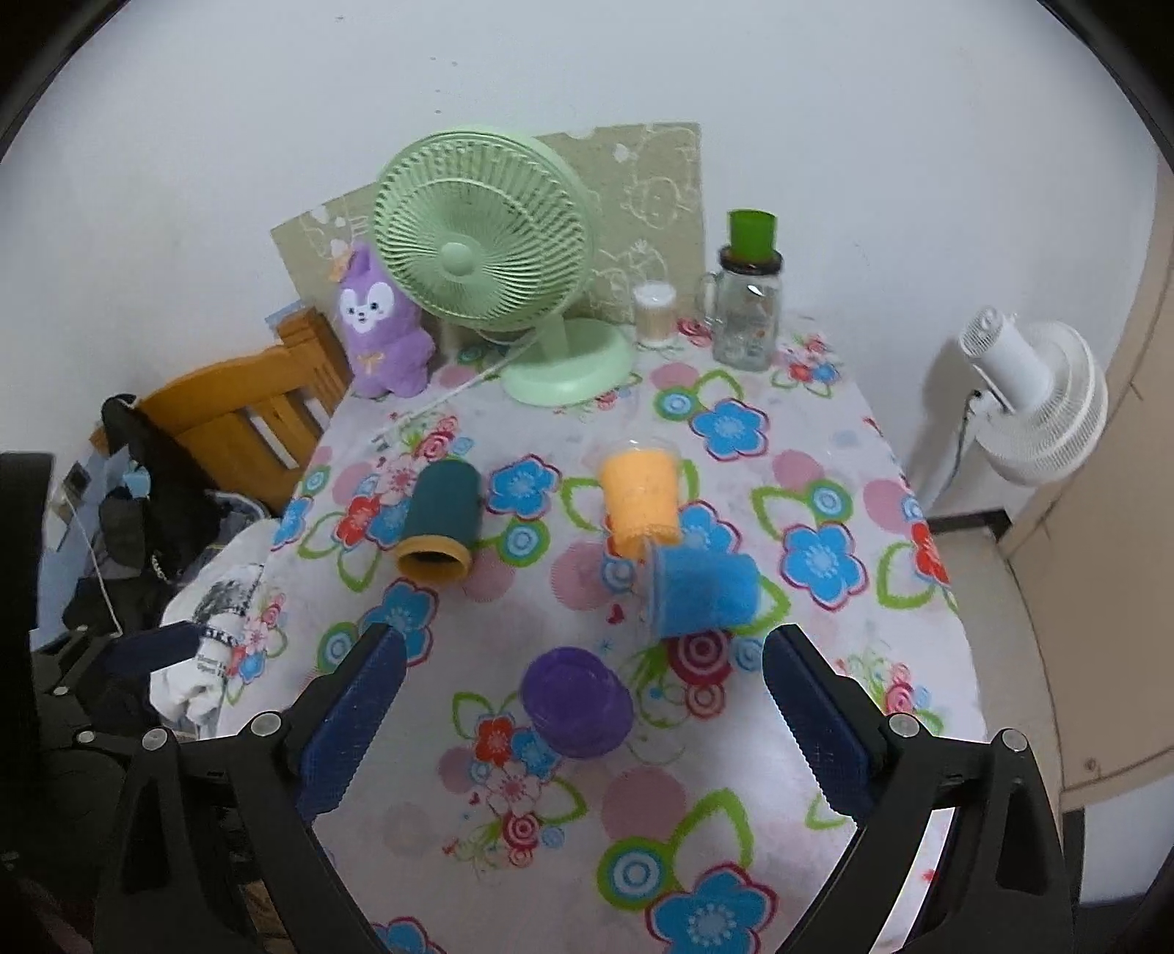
1. If the dark teal cup at <441, 523> were turned to face the blue cup at <701, 591>, would it be facing to the right or left in the photo?
right
2. Putting the orange cup at <643, 503> and the dark teal cup at <441, 523> in a lunchbox without changing their sideways order in the image, on which side does the orange cup at <643, 503> end up: left or right?
right
